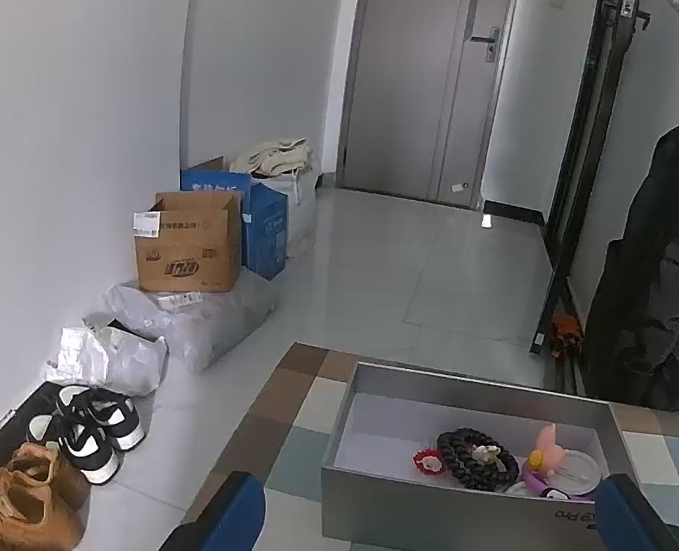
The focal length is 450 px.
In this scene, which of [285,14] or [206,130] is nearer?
[206,130]

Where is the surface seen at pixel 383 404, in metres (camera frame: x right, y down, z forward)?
(0.029, 0.086, 0.290)

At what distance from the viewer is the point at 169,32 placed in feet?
3.386

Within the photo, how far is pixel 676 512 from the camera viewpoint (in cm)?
21.9

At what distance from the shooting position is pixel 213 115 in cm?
141.7

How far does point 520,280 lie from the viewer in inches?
63.82

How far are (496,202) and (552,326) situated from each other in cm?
141.2

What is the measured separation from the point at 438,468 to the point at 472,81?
2338 millimetres

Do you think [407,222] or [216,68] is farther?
[407,222]

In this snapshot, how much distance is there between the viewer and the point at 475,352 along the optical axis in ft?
3.771

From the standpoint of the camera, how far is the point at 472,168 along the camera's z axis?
2.364 metres

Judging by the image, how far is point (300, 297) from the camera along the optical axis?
4.525 feet

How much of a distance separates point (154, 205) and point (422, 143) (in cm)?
166.3

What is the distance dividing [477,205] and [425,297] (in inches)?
47.84

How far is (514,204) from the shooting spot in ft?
7.754

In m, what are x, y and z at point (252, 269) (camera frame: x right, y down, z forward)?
(-0.265, -0.025, 1.344)

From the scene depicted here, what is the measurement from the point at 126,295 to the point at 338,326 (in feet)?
1.924

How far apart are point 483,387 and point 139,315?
0.969 m

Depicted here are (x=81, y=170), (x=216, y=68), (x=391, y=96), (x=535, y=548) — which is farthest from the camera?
(x=391, y=96)

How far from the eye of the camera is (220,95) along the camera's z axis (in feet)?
4.660

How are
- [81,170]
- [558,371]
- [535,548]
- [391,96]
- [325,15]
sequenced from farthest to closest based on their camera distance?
[391,96]
[325,15]
[558,371]
[81,170]
[535,548]

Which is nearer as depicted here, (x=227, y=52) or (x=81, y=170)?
(x=81, y=170)

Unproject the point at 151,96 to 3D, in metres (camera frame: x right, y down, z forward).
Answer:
(-0.518, -0.494, 1.059)
